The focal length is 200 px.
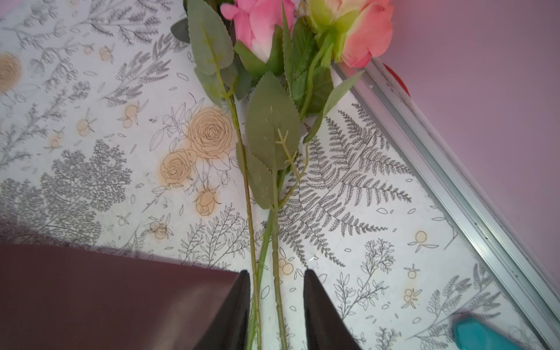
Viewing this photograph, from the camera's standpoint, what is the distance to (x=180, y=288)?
0.16m

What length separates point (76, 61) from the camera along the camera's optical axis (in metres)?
0.19

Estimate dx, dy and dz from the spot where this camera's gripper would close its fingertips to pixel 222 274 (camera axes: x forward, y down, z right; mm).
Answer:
(64, 28, -43)

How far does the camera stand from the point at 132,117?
0.18 meters

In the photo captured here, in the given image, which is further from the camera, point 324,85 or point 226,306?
point 324,85

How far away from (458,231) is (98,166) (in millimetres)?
306

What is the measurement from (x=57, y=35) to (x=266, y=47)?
223 mm

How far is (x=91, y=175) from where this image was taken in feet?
0.58

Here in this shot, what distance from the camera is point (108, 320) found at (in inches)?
6.34

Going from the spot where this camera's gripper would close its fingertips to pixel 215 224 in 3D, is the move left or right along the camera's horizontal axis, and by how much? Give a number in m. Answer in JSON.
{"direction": "left", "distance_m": 0.050}

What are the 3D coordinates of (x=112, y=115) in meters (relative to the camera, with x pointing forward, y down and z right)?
(0.181, -0.047, -0.152)

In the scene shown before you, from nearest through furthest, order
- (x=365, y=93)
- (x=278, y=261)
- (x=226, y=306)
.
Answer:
(x=226, y=306), (x=278, y=261), (x=365, y=93)

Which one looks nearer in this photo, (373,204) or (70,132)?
(373,204)

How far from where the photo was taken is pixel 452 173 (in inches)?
6.31

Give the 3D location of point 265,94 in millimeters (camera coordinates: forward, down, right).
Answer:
(149, -53, -9)

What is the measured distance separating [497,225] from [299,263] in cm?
15.7

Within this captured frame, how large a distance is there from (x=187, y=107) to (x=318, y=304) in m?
0.17

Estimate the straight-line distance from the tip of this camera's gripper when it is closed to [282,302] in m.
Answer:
0.08

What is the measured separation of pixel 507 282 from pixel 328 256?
13.2cm

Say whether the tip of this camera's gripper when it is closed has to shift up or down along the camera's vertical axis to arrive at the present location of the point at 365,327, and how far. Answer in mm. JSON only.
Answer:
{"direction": "down", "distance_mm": 61}

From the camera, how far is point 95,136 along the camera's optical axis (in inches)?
7.10

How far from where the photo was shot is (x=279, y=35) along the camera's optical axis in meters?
0.14

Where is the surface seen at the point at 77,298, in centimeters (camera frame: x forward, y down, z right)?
(16.4, 10.0, -16.7)

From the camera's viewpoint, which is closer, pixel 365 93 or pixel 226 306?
pixel 226 306

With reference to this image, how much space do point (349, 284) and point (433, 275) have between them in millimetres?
63

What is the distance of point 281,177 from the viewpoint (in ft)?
0.50

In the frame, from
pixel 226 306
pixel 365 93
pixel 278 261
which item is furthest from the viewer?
pixel 365 93
